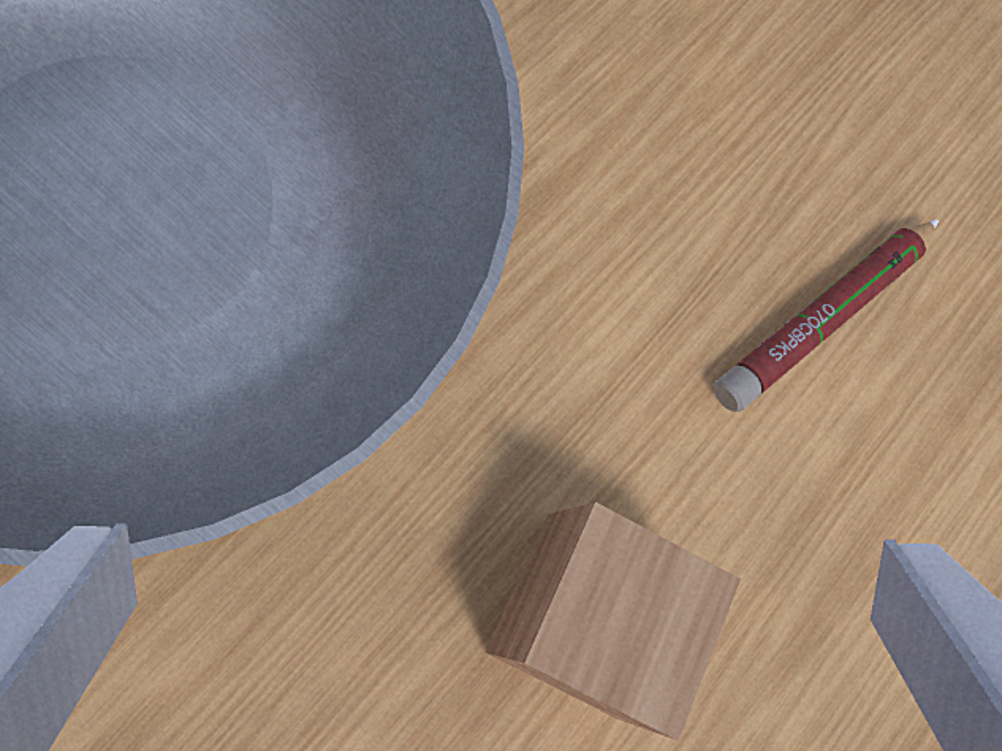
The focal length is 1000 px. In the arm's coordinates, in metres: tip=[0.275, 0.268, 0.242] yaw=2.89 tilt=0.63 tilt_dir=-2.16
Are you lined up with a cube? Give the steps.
Cube: pixel (614, 617)
Going straight down, the gripper lands at: (358, 581)
Offset right in the picture ≈ 0.056 m
Offset up in the picture ≈ -0.007 m
Picture right, in the arm's axes = (cos(yaw), sin(yaw)) = (cos(2.89), sin(2.89)) = (-0.969, 0.249)
Picture up, in the arm's axes = (-sin(yaw), cos(yaw)) = (-0.249, -0.969)
Move = offset right × picture right + offset up × picture up = 0.056 × (-0.969, 0.249) + (-0.007) × (-0.249, -0.969) = (-0.053, 0.021) m
Target = tip + move = (0.275, 0.268) + (-0.053, 0.021) = (0.222, 0.289) m
Length of the move = √((-0.053)² + 0.021²) = 0.057 m
Lined up (within 0.02 m)? 0.057 ≥ 0.02, so no
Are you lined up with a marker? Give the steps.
Marker: pixel (822, 317)
Going straight down, the gripper lands at: (358, 581)
Offset right in the picture ≈ 0.131 m
Offset up in the picture ≈ 0.079 m
Picture right, in the arm's axes = (cos(yaw), sin(yaw)) = (cos(2.89), sin(2.89)) = (-0.969, 0.249)
Picture up, in the arm's axes = (-sin(yaw), cos(yaw)) = (-0.249, -0.969)
Move = offset right × picture right + offset up × picture up = 0.131 × (-0.969, 0.249) + 0.079 × (-0.249, -0.969) = (-0.147, -0.044) m
Target = tip + move = (0.275, 0.268) + (-0.147, -0.044) = (0.128, 0.224) m
Length of the move = √((-0.147)² + (-0.044)²) = 0.153 m
Lined up (within 0.02 m)? 0.153 ≥ 0.02, so no
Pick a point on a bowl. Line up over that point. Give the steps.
Bowl: pixel (195, 222)
Going straight down, the gripper lands at: (358, 581)
Offset right in the picture ≈ -0.048 m
Offset up in the picture ≈ 0.092 m
Picture right, in the arm's axes = (cos(yaw), sin(yaw)) = (cos(2.89), sin(2.89)) = (-0.969, 0.249)
Picture up, in the arm's axes = (-sin(yaw), cos(yaw)) = (-0.249, -0.969)
Move = offset right × picture right + offset up × picture up = -0.048 × (-0.969, 0.249) + 0.092 × (-0.249, -0.969) = (0.024, -0.101) m
Target = tip + move = (0.275, 0.268) + (0.024, -0.101) = (0.299, 0.167) m
Length of the move = √(0.024² + (-0.101)²) = 0.104 m
Lined up before moving (within 0.02 m)? 0.104 ≥ 0.02, so no
